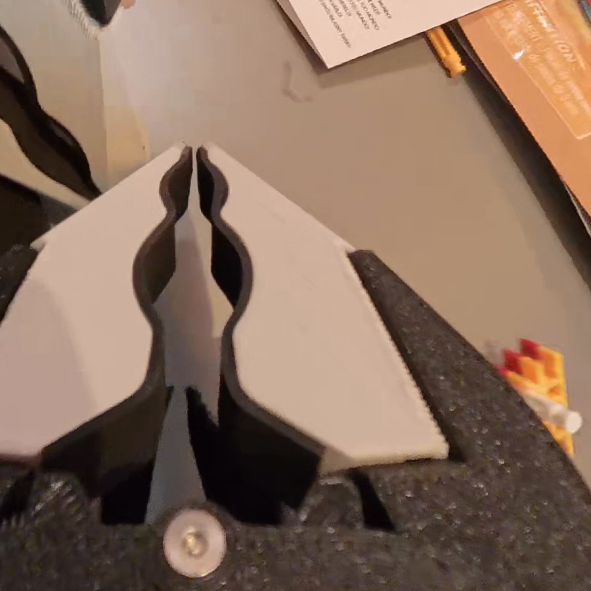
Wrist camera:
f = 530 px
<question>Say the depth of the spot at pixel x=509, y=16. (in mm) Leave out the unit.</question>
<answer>227</answer>
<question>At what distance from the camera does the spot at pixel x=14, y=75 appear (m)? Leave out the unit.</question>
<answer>0.119</answer>
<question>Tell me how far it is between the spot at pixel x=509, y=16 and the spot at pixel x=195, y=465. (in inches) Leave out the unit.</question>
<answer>8.5</answer>
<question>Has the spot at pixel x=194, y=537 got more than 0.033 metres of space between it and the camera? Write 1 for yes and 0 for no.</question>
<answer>1</answer>
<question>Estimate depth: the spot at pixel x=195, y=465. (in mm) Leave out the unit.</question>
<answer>156</answer>
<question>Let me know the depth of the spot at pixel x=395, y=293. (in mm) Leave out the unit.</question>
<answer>93</answer>
